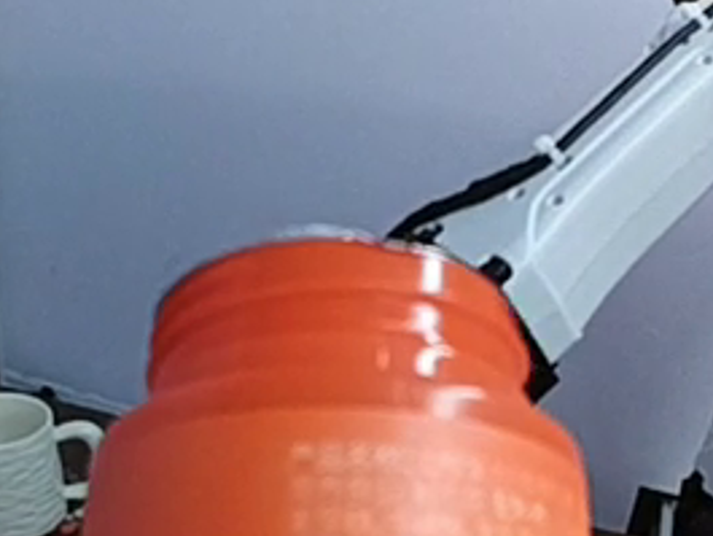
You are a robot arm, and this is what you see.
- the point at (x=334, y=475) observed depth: 6.8 centimetres.
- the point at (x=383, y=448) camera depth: 7.0 centimetres.
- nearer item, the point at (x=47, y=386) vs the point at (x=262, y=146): The point at (x=262, y=146).
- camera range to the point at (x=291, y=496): 6.8 centimetres.
